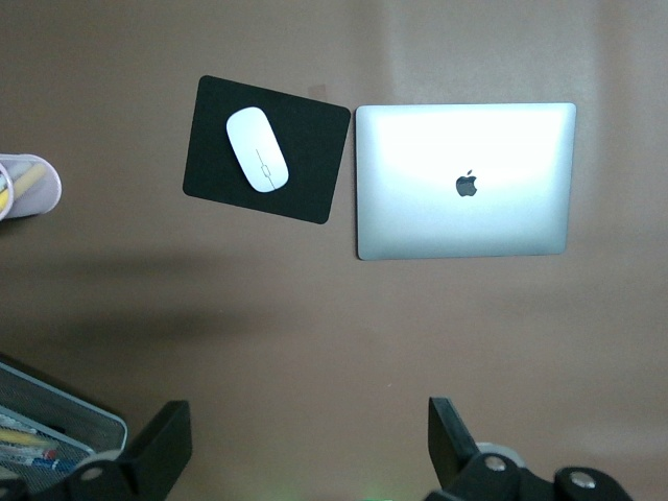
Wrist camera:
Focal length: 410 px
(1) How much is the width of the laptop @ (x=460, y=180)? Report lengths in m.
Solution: about 0.209 m
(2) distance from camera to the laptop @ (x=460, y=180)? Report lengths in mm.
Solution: about 562 mm
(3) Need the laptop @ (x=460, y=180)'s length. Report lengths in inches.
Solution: about 11.9 in
